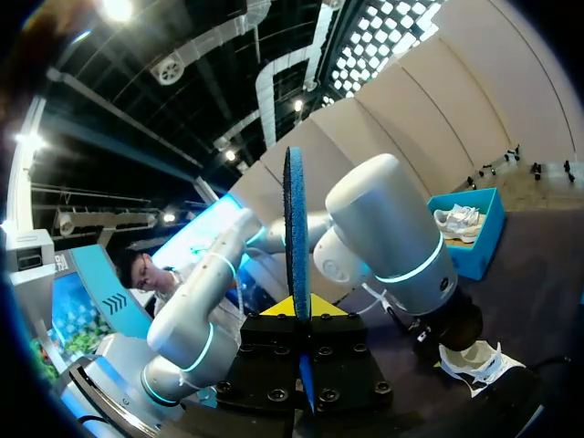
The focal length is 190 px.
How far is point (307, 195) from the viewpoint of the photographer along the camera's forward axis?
1.920 meters

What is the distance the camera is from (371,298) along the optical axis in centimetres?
77.5

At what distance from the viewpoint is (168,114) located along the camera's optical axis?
9.793ft

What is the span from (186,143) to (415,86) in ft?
18.121

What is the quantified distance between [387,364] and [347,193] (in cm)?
56.6

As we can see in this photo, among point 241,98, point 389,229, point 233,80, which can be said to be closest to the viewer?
point 389,229

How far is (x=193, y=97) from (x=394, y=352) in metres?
5.155

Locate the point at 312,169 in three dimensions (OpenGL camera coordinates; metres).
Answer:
(0.076, 0.551, -1.862)

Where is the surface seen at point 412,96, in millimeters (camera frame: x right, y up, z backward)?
(1321, 1571, -1687)

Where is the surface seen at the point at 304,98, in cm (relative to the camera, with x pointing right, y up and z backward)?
(-2.1, 437.6, -562.1)

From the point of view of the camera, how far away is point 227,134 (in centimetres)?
515.1

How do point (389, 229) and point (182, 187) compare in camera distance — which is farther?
point (182, 187)

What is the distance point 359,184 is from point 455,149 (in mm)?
2652

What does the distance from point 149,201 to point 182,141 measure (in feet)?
7.053

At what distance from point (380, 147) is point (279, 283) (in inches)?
75.37

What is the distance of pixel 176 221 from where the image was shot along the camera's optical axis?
5.737m

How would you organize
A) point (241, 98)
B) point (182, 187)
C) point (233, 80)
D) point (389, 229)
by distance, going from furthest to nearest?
1. point (182, 187)
2. point (241, 98)
3. point (233, 80)
4. point (389, 229)

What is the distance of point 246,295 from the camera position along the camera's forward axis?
2070 mm

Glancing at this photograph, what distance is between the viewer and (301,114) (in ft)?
19.680

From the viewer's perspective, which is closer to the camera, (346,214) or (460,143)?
(346,214)

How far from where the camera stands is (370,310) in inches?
28.32

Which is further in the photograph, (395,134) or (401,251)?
(395,134)

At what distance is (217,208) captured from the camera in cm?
172.6
